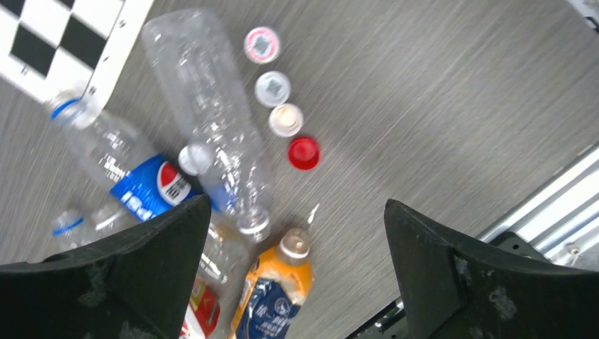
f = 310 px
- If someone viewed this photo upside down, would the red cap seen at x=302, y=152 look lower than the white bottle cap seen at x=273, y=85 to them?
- No
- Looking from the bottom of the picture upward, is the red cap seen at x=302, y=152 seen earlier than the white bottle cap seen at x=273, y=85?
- Yes
